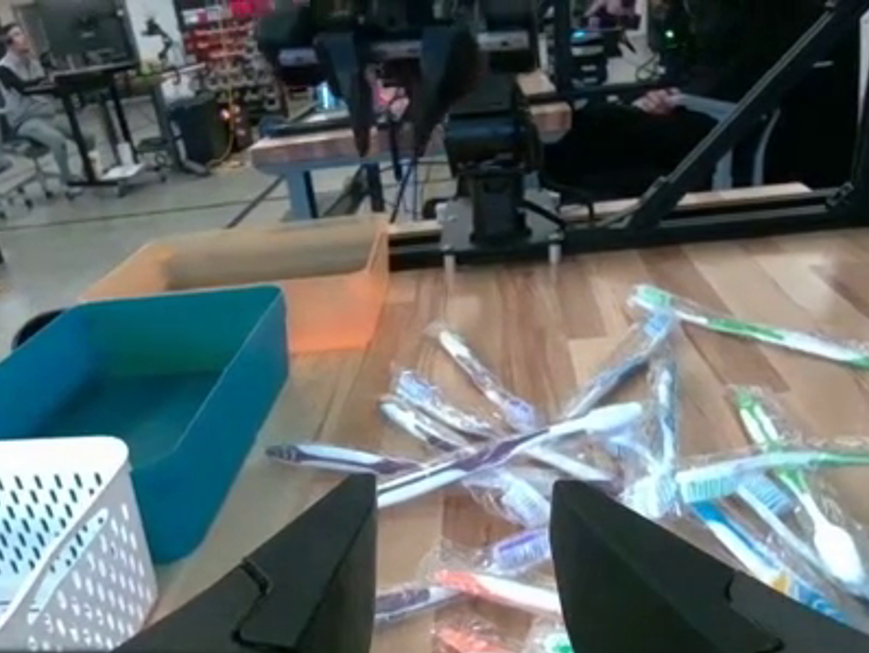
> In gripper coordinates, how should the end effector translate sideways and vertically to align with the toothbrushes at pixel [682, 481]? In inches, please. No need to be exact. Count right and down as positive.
(5, 4)
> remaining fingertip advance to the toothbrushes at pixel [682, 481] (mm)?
217
